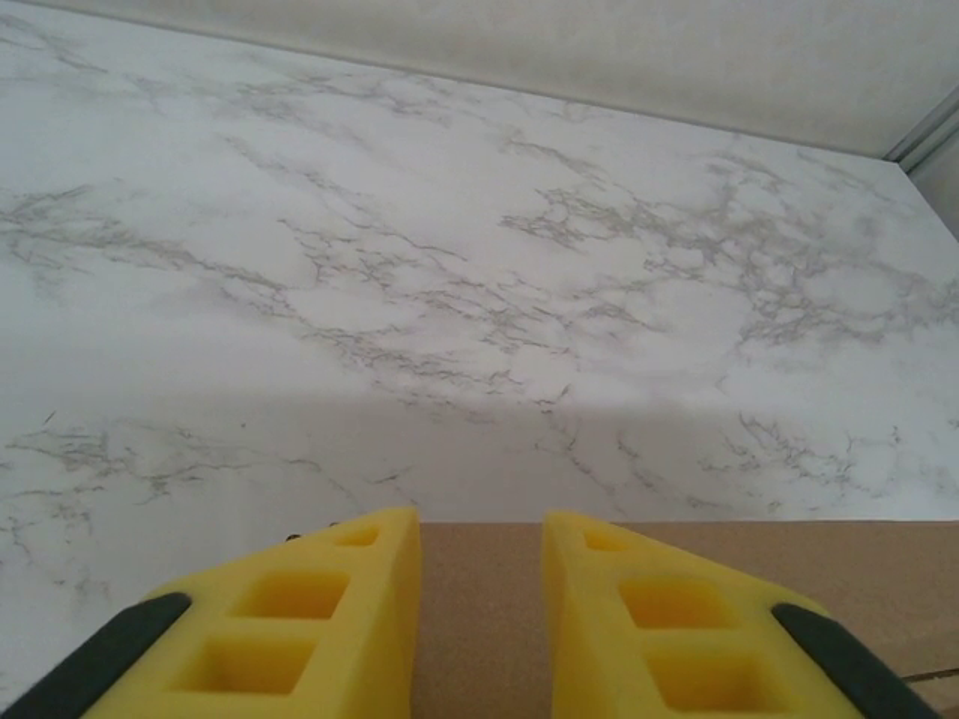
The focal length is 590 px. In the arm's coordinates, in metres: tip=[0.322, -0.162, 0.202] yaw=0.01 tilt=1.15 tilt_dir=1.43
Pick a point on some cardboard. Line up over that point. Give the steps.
Cardboard: pixel (884, 577)
Going straight down, the gripper lands at: (340, 675)
Offset right in the image ≈ 0.121 m
Offset up in the image ≈ 0.012 m
Image right, in the arm's axes = (cos(yaw), sin(yaw)) = (cos(0.01), sin(0.01)) = (1.000, 0.010)
Image up, in the arm's axes = (-sin(yaw), cos(yaw)) = (-0.010, 1.000)
Move = offset right * image right + offset up * image up = 0.121 * (1.000, 0.010) + 0.012 * (-0.010, 1.000) = (0.121, 0.013) m
Target = tip + move = (0.322, -0.162) + (0.121, 0.013) = (0.443, -0.149) m
Length of the move = sqrt(0.121^2 + 0.013^2) = 0.122 m
Lined up before moving (within 0.02 m)? 0.122 >= 0.02, so no
